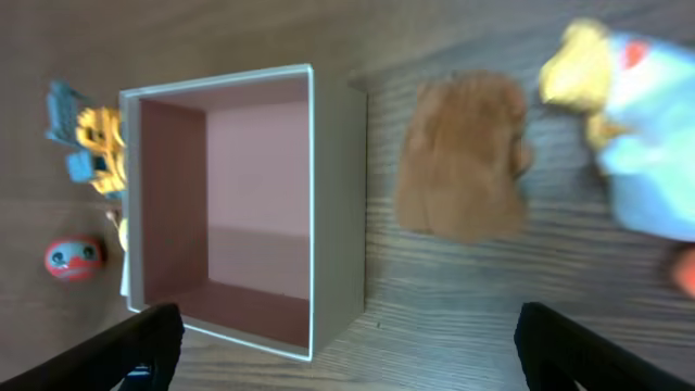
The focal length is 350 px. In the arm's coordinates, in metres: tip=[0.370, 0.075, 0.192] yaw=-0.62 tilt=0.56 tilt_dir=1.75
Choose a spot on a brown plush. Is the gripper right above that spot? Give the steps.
Brown plush: pixel (467, 151)
Going straight down, the gripper lands at: (436, 240)
Error right in the image ≈ 0.018 m
Error up in the image ≈ 0.054 m
Image right, in the arm's axes = (cos(yaw), sin(yaw)) = (cos(-0.62), sin(-0.62)) = (0.814, -0.581)
Image up, in the arm's axes = (-sin(yaw), cos(yaw)) = (0.581, 0.814)
Move = error right * image right + error up * image up = 0.018 * (0.814, -0.581) + 0.054 * (0.581, 0.814) = (0.046, 0.033) m
Target = tip + move = (0.370, 0.075) + (0.046, 0.033) = (0.416, 0.108) m
Distance to move = sqrt(0.046^2 + 0.033^2) = 0.057 m
Lined up (within 0.02 m)? 0.057 >= 0.02, so no
